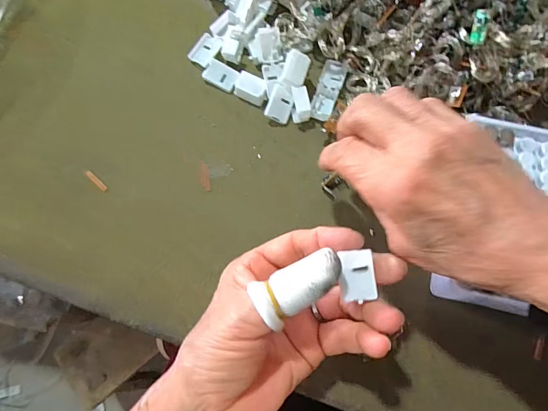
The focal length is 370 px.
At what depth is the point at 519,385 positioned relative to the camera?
0.849 feet

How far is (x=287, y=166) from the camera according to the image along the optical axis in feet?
0.969

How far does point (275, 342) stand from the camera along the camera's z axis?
0.214m

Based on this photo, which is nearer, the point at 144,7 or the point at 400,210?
the point at 400,210

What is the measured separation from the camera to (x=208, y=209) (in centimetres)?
28.7

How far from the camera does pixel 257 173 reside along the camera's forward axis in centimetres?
29.3

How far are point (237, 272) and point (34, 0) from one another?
0.308 meters

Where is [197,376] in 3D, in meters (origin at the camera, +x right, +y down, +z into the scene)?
(-0.038, 0.085, 0.183)

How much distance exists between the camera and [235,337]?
181mm

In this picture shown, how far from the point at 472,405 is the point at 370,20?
30.7 centimetres

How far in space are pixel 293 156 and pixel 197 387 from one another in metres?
0.180

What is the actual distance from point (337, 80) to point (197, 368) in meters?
0.241

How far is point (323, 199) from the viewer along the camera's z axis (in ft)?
0.944

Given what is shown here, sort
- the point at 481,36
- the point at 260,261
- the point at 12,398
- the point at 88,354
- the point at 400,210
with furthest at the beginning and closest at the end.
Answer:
the point at 12,398, the point at 88,354, the point at 481,36, the point at 260,261, the point at 400,210

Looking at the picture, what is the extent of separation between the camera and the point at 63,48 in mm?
313

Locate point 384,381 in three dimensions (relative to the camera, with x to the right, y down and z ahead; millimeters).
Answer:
(76, 121, 254)

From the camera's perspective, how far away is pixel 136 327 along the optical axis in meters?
0.264

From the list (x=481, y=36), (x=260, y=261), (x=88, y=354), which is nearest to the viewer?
(x=260, y=261)

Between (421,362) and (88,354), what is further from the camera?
(88,354)

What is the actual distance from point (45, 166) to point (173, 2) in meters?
0.183

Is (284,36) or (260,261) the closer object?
(260,261)

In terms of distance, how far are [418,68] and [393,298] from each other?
179mm

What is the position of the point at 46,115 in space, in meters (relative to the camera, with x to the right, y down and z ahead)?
(-0.184, -0.073, 0.298)
